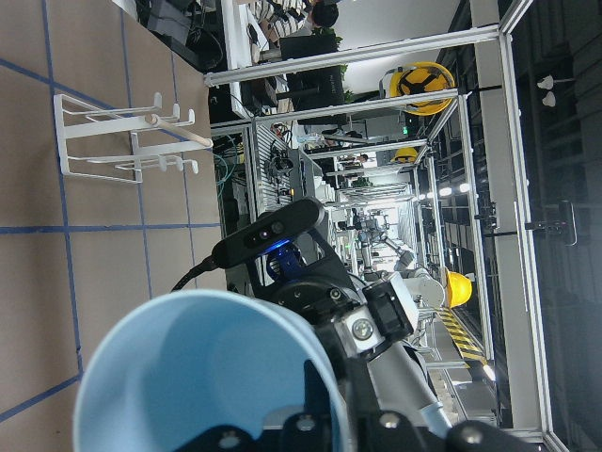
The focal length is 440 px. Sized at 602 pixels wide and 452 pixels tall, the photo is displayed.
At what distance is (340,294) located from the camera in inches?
10.06

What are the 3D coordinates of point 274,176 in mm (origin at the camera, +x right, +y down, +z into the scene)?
(-151, -263, 2238)

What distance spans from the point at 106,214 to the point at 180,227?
1.009 feet

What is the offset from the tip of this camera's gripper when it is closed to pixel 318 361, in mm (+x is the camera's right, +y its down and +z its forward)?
(-8, -17, -27)

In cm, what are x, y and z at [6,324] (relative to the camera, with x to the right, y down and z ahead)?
(-39.3, 12.8, 57.5)

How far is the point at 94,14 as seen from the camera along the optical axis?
2.739 ft

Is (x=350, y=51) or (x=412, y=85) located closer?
(x=350, y=51)

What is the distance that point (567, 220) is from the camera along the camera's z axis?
1.29 metres

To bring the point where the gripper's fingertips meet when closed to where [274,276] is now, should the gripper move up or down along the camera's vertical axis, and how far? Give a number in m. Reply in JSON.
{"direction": "up", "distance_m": 0.024}

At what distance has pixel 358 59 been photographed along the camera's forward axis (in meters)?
1.32

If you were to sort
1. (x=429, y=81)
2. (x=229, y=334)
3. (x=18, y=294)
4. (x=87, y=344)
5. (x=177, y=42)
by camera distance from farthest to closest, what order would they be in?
1. (x=429, y=81)
2. (x=177, y=42)
3. (x=87, y=344)
4. (x=18, y=294)
5. (x=229, y=334)

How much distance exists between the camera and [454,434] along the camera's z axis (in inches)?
4.20

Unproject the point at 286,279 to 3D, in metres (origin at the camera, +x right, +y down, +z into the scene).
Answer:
(-0.012, 0.034, 0.292)

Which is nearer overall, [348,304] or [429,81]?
[348,304]

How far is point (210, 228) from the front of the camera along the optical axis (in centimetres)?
131.1

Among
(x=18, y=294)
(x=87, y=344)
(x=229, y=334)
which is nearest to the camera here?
(x=229, y=334)

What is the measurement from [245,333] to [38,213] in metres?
0.59

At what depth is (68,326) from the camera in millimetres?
688

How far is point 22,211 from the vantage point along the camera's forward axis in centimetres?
62.0

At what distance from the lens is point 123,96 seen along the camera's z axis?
913 millimetres

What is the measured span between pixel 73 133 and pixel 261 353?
654 millimetres

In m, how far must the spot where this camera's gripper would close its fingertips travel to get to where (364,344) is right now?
0.04

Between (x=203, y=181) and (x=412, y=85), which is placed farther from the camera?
(x=412, y=85)

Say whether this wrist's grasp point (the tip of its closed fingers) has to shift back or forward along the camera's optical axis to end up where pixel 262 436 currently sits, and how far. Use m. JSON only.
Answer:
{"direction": "back", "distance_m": 0.046}

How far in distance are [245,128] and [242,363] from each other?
1914 mm

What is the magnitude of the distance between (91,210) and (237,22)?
5.465 feet

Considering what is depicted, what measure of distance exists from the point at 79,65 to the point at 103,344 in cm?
79.7
